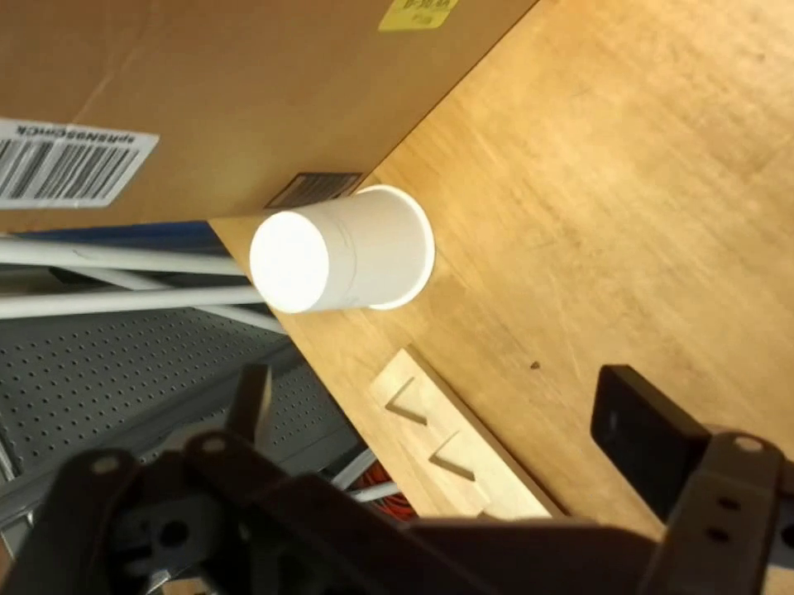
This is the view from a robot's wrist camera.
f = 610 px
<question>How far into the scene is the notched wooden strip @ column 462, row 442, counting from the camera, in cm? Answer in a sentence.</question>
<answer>The z-distance from the camera to the notched wooden strip @ column 462, row 442 is 41.7 cm.</answer>
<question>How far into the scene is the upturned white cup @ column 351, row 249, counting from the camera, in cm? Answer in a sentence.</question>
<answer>The z-distance from the camera to the upturned white cup @ column 351, row 249 is 35.9 cm.</answer>
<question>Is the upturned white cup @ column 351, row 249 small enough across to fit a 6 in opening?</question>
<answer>yes</answer>
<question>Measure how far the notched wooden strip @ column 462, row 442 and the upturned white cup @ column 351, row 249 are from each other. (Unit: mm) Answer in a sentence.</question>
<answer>distance from the notched wooden strip @ column 462, row 442 to the upturned white cup @ column 351, row 249 is roughly 161 mm</answer>
